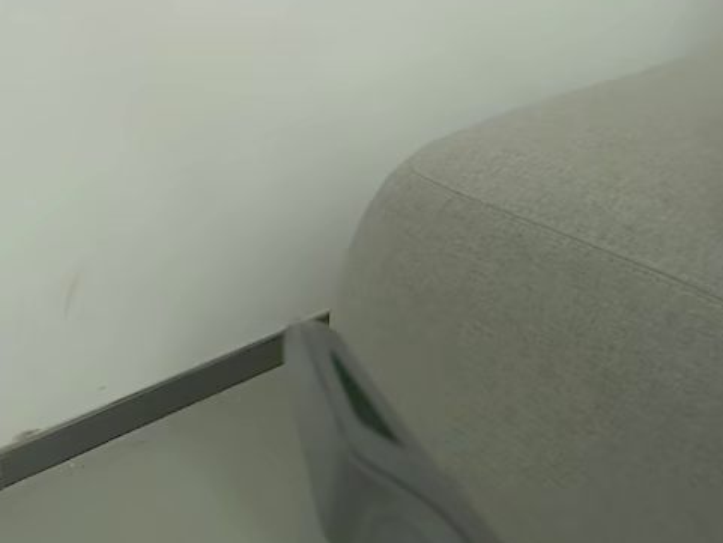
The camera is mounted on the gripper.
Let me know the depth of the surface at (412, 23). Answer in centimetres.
82.3
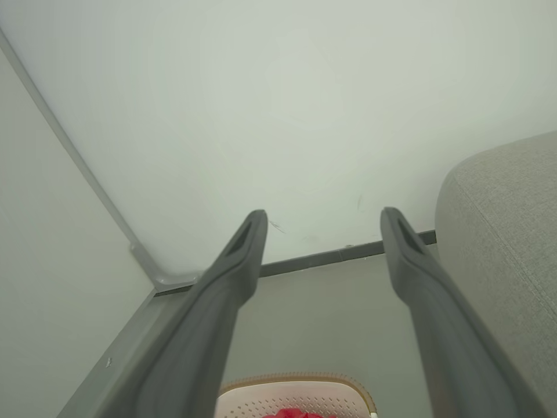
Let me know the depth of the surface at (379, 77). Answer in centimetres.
63.5
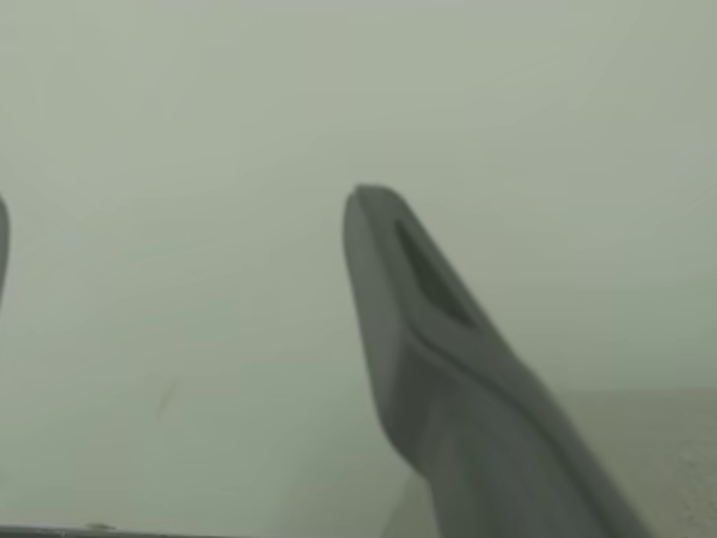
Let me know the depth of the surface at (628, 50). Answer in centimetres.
66.3
